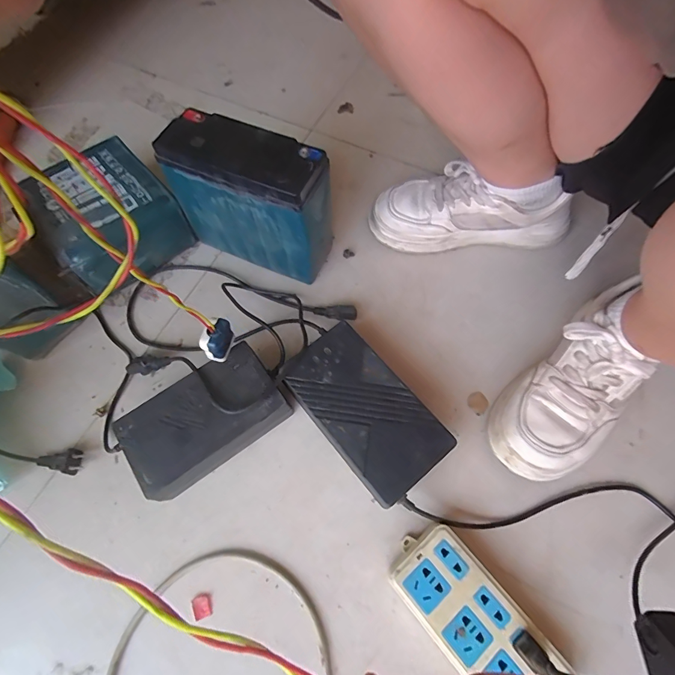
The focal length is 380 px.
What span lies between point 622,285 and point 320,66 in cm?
60.1

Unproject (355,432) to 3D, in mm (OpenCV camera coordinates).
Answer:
(19, 97, 392)

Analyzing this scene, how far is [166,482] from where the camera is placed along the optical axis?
1.232 feet

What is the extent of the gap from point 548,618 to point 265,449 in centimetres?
32.4

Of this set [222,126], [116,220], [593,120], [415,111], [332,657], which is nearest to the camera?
[593,120]

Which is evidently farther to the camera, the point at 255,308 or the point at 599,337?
the point at 255,308

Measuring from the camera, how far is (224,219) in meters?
0.455

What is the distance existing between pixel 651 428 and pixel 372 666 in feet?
1.296

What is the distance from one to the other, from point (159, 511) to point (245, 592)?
0.126 meters

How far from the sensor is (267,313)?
514mm

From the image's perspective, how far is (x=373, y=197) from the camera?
0.573m

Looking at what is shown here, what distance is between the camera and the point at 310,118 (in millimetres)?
639

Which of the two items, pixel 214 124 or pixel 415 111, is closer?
pixel 214 124

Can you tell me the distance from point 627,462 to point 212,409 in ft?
1.516

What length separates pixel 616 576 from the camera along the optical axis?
38.5cm

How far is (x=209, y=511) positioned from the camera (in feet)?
1.378

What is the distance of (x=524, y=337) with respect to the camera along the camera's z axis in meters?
0.486

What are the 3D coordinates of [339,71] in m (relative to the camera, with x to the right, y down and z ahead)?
(0.003, -0.466, 0.671)

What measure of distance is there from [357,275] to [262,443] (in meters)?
0.254

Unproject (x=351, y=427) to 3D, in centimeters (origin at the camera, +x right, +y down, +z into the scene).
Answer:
(1.5, 9.2, 39.4)

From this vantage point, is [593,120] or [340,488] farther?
[340,488]

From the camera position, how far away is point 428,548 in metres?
0.370

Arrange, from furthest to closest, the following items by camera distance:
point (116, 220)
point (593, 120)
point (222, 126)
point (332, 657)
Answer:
point (116, 220), point (222, 126), point (332, 657), point (593, 120)
